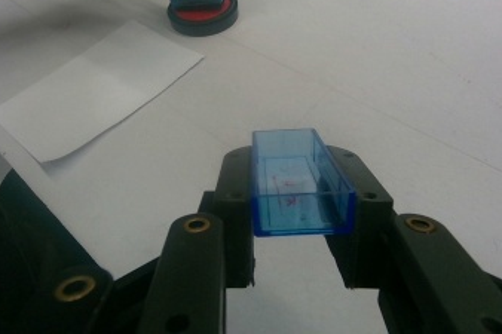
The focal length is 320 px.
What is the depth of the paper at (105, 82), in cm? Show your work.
Physical span ≈ 14.8 cm
Endpoints: (18, 140), (170, 41)
Span in the image = √((170 - 18)² + (140 - 41)²) = 181 px
Depth = focal length × physical span / span in the image = 320 × 14.8 / 181 = 26.2 cm
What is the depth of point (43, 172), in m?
0.222
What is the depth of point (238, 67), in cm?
27.5
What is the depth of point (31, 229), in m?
0.231
